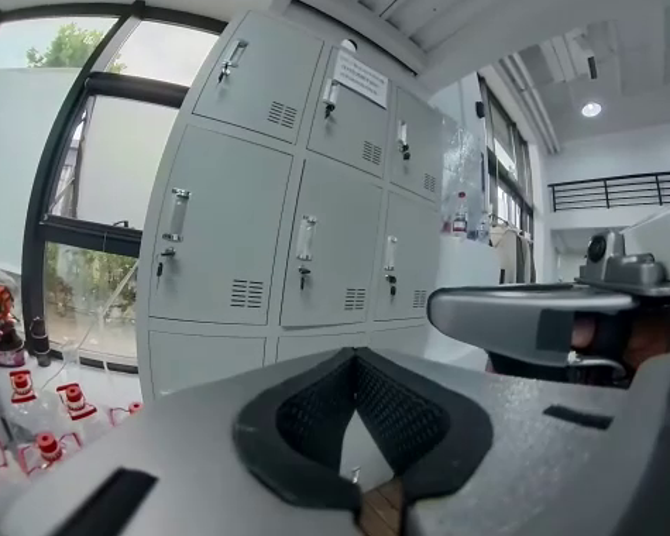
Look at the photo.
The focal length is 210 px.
Say which is more distant from the camera: the spot at pixel 494,289 or the lockers near 308,239. Format: JSON
=> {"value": "lockers near 308,239"}
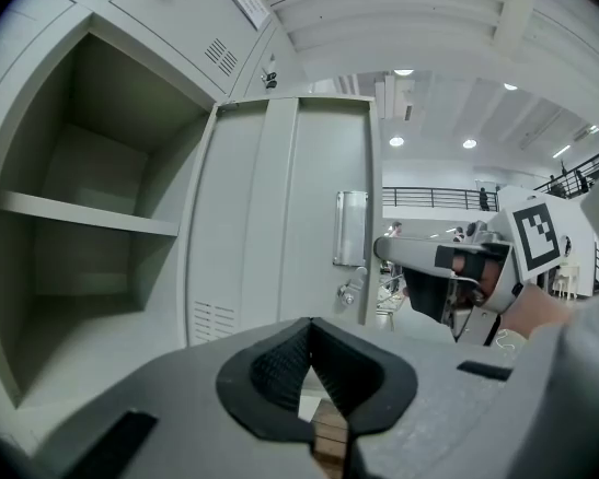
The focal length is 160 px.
Say which is more distant from the camera: the door near 284,212 or the spot at pixel 425,230. Format: JSON
=> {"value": "spot at pixel 425,230"}
